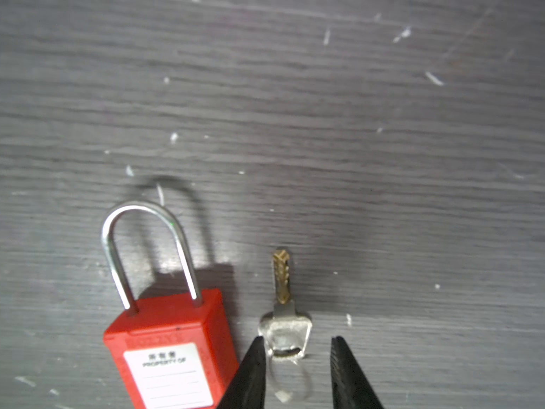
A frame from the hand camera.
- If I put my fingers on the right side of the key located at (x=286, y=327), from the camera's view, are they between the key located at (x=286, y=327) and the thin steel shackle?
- No
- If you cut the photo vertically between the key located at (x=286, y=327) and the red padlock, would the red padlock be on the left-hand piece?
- Yes
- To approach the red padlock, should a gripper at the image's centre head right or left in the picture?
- Left
